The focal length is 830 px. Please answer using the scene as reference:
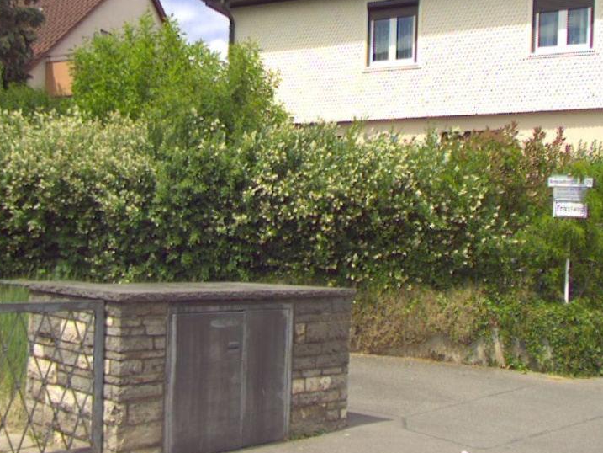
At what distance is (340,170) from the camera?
10700mm

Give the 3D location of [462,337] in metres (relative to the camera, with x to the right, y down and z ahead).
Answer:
(1.91, 1.30, 10.55)

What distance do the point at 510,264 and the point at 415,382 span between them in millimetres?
2495

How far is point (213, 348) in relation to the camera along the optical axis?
19.5 ft

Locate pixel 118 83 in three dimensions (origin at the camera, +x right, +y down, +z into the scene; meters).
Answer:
(-3.48, -2.60, 15.52)

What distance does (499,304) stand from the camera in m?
10.5

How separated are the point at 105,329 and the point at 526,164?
7.24 meters

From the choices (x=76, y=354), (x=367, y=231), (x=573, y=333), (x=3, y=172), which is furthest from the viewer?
(x=3, y=172)

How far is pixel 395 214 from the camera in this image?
1073cm

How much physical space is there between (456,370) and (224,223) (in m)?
3.44

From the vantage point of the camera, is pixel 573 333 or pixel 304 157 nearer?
pixel 573 333

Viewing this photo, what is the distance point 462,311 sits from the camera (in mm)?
10584

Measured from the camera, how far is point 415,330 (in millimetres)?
10693

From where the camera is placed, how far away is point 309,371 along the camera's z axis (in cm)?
667

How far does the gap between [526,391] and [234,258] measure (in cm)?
414

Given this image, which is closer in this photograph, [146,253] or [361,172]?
[361,172]

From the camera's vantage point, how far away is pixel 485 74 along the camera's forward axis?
17.9m

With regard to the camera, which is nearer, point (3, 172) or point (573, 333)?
point (573, 333)

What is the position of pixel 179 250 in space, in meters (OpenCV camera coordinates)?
(-1.66, 0.32, 11.18)

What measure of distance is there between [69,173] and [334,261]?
382 centimetres

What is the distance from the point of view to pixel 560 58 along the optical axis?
17.4 m

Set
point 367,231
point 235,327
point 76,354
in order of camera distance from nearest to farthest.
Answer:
point 76,354, point 235,327, point 367,231

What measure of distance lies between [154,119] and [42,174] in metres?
1.75
